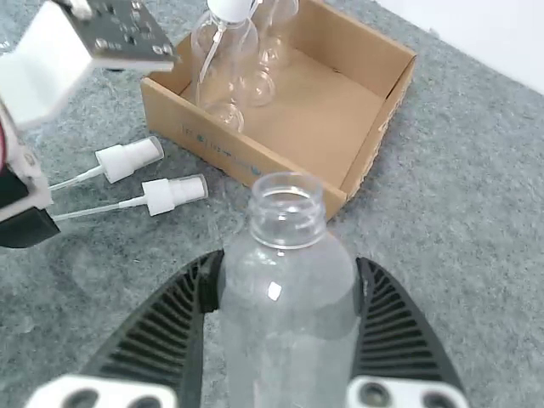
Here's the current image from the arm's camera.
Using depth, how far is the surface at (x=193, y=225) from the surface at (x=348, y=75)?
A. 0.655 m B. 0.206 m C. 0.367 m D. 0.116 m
B
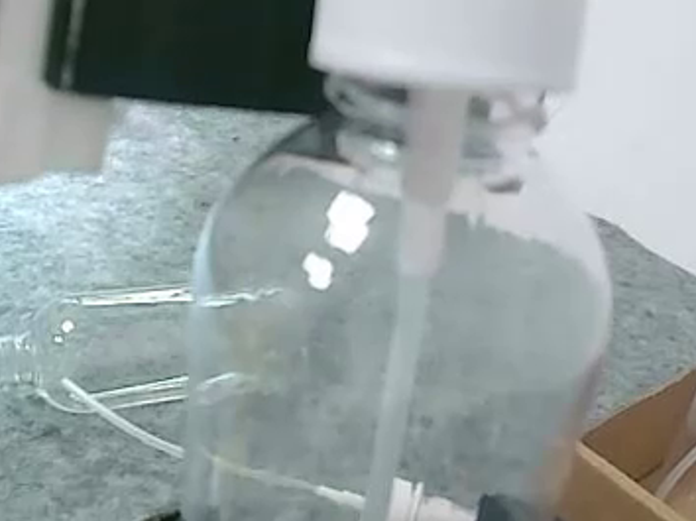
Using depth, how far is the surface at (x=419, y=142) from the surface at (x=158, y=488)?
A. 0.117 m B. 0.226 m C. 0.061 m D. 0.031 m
B
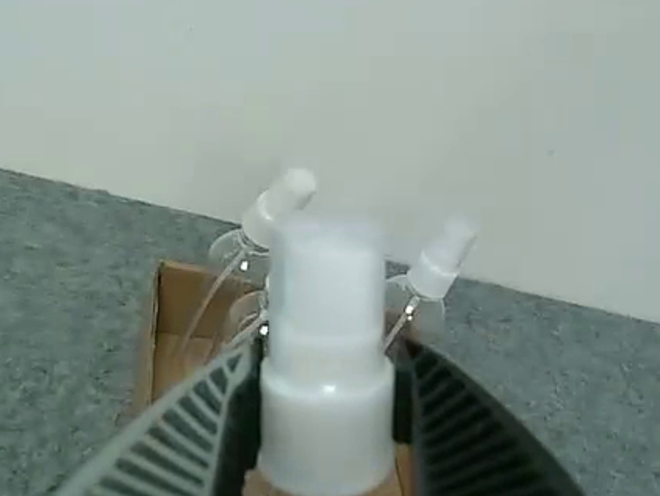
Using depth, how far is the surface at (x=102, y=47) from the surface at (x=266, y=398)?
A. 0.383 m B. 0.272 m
A
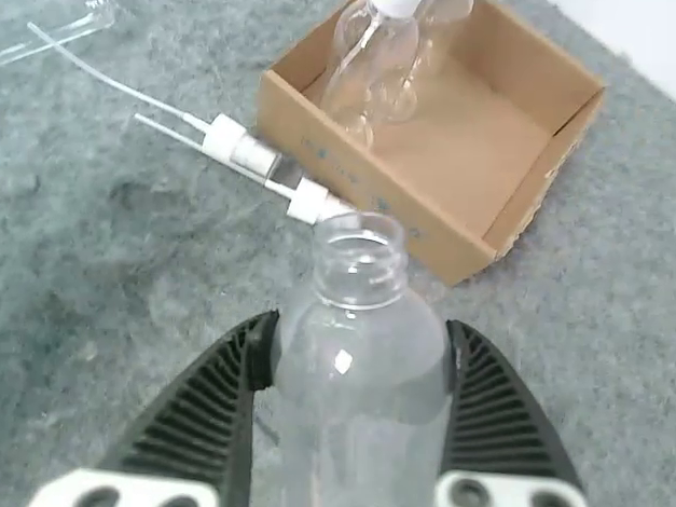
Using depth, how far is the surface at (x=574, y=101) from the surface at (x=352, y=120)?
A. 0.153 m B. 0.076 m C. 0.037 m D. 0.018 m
A
